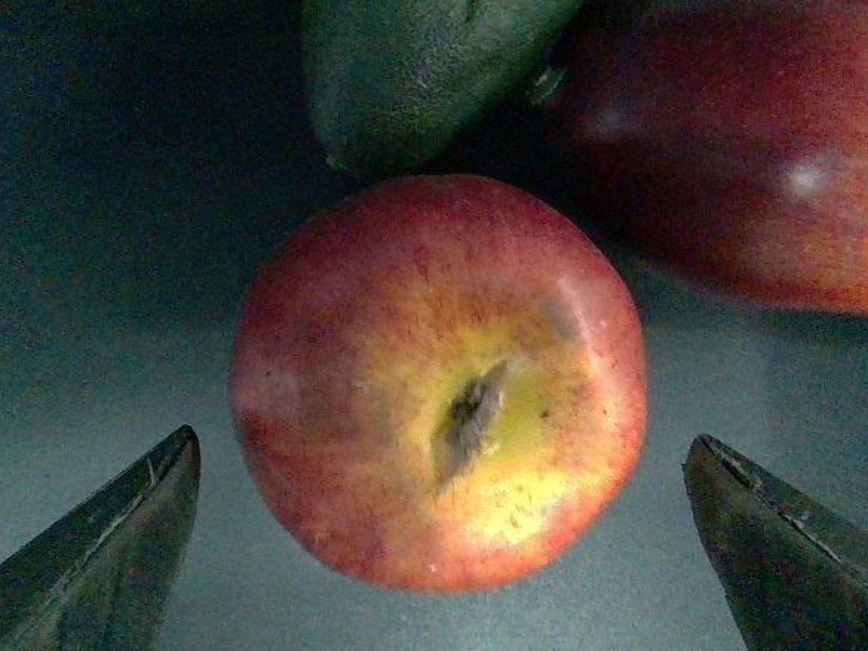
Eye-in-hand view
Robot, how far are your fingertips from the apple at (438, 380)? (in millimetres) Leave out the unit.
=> 24
